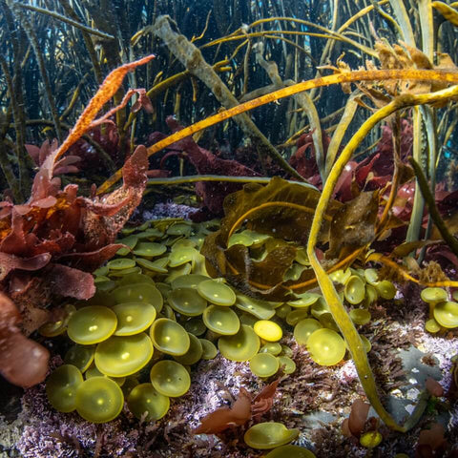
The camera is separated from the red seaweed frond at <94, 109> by 0.253 meters.
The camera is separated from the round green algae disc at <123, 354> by 0.250 meters.
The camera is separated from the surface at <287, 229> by 0.362 meters.
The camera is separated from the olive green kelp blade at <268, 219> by 0.360 meters.
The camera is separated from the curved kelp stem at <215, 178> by 0.380 meters.
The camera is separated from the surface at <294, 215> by 0.358 meters.
